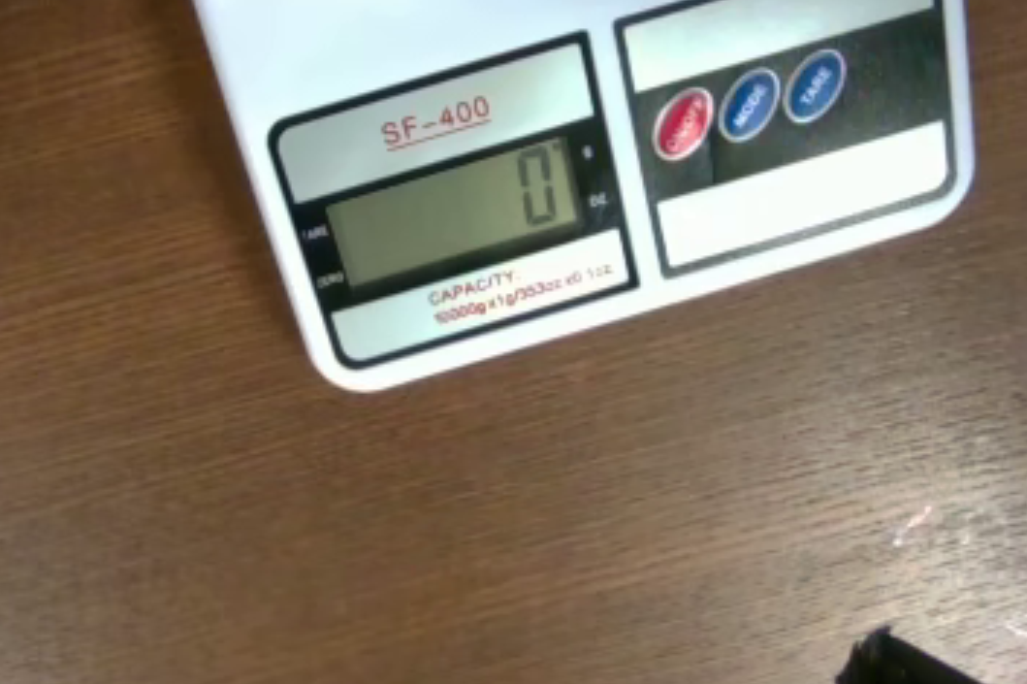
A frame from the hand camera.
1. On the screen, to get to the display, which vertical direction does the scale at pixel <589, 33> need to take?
down
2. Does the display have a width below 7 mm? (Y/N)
N
